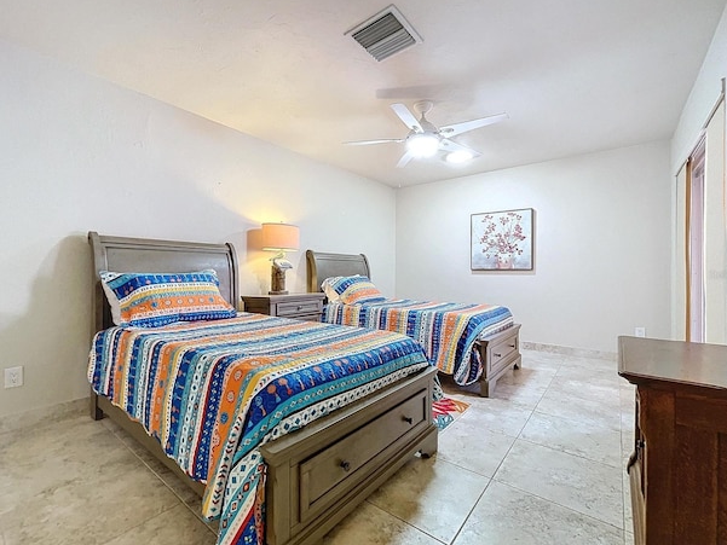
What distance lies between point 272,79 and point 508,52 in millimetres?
1632

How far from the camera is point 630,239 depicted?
12.6 ft

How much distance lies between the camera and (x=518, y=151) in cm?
399

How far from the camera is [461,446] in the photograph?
6.77ft

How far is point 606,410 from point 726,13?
252cm

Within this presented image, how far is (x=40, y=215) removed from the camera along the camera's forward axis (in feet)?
7.68

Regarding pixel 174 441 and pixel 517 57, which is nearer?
pixel 174 441

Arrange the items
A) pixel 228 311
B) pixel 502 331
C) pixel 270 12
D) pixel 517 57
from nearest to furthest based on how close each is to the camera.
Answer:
1. pixel 270 12
2. pixel 517 57
3. pixel 228 311
4. pixel 502 331

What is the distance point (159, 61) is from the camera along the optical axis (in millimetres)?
2333

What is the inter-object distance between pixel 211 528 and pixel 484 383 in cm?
219

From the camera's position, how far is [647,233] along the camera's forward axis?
3740 millimetres

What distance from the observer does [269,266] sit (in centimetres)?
383

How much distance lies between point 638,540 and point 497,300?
3785 millimetres

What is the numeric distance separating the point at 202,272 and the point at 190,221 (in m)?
0.61

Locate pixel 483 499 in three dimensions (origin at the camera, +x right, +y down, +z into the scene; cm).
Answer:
(56, 107, 158)

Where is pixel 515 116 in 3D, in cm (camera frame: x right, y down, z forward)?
(138, -142, 308)

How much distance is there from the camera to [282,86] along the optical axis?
2.61m

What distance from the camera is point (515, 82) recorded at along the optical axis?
8.30 feet

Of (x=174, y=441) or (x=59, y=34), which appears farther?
(x=59, y=34)

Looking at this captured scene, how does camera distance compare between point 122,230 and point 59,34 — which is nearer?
point 59,34

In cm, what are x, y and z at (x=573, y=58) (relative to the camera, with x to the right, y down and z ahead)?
(139, -141, 223)

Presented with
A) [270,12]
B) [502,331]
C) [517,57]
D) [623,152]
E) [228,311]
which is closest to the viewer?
[270,12]

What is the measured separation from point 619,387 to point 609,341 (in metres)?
1.10
